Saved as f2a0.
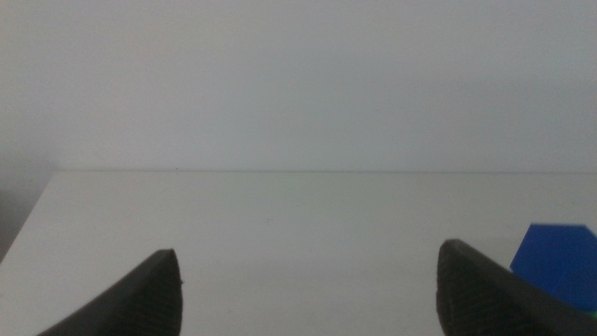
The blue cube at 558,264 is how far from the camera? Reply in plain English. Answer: Somewhere near 33.3 cm.
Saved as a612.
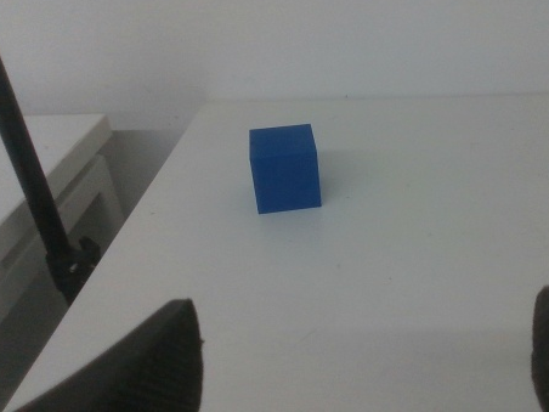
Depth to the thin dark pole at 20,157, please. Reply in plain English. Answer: Maybe 44.3 cm.
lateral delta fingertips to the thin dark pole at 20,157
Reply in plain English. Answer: Looks like 27.0 cm left.
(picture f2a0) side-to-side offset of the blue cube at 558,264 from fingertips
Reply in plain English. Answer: Roughly 20.1 cm right for the blue cube at 558,264.
